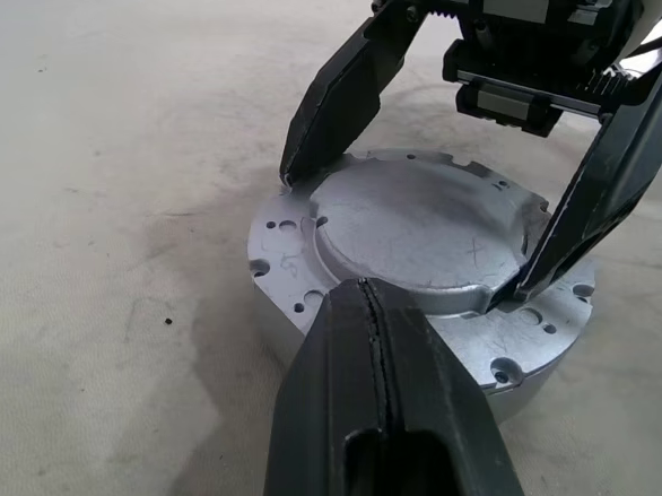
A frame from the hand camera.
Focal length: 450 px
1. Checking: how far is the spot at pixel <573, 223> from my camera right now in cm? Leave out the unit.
11.0
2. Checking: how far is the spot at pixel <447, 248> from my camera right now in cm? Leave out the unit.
12.1
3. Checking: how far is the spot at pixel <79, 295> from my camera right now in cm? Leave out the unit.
13.7
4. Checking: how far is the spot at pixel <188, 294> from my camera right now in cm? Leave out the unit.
14.2
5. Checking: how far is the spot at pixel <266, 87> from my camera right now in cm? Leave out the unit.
23.4
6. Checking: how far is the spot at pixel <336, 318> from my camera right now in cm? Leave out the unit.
7.7
